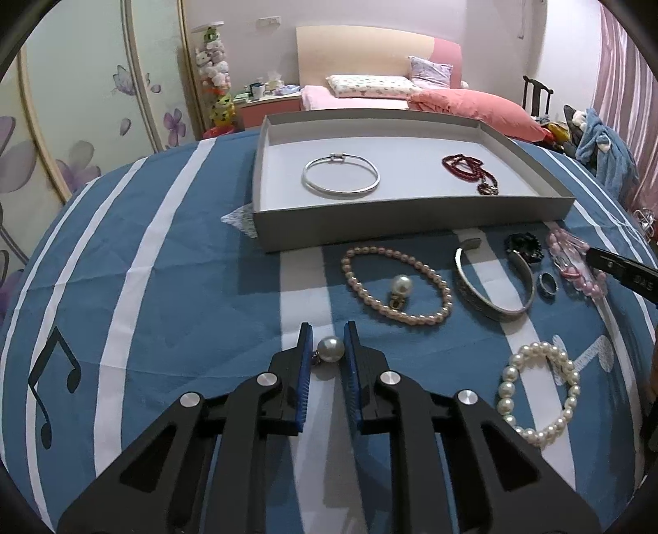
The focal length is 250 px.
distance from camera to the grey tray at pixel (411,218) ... 157mm
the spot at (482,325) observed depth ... 126mm
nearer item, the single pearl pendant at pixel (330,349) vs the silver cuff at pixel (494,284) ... the single pearl pendant
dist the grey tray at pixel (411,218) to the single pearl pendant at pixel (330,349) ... 98mm
